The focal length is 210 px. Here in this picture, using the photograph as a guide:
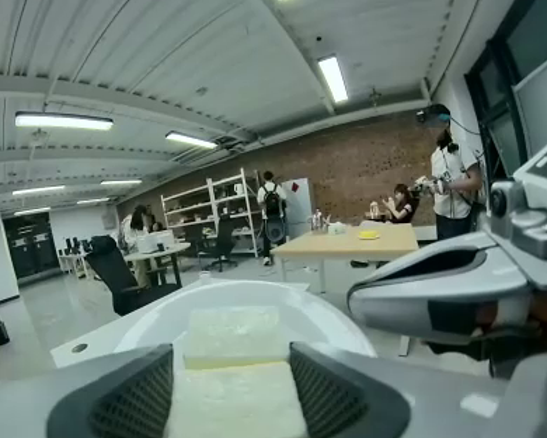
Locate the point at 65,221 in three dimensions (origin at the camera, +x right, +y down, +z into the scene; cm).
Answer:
(-520.6, -10.4, 382.5)

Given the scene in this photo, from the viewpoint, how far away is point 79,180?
3.87m

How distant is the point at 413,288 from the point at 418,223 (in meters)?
4.53

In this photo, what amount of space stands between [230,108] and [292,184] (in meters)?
1.74

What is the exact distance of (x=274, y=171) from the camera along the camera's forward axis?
475.2 cm

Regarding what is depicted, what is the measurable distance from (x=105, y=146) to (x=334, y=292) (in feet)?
14.92

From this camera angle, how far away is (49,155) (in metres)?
2.29

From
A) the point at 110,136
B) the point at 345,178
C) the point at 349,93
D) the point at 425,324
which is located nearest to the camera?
the point at 425,324

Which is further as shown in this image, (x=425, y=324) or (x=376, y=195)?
(x=376, y=195)

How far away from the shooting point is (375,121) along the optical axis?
387.4 centimetres

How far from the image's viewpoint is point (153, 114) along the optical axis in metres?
2.63

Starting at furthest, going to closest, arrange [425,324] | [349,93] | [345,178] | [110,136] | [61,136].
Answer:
[345,178] > [349,93] > [110,136] > [61,136] > [425,324]

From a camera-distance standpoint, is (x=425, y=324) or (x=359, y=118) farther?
(x=359, y=118)

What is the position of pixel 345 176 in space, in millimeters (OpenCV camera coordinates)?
(1432, -854, 4196)

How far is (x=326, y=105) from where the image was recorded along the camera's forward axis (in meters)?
3.52

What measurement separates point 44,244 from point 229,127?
223.05 inches

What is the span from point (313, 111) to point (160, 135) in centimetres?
301.3

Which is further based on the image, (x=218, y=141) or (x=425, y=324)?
(x=218, y=141)

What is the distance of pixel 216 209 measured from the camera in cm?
478.3

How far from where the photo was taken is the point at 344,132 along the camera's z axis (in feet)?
13.52

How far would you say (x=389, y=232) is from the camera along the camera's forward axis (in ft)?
5.28

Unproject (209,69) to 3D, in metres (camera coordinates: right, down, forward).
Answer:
(-0.689, -1.806, 2.212)

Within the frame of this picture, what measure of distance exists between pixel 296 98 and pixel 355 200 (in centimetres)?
215.3
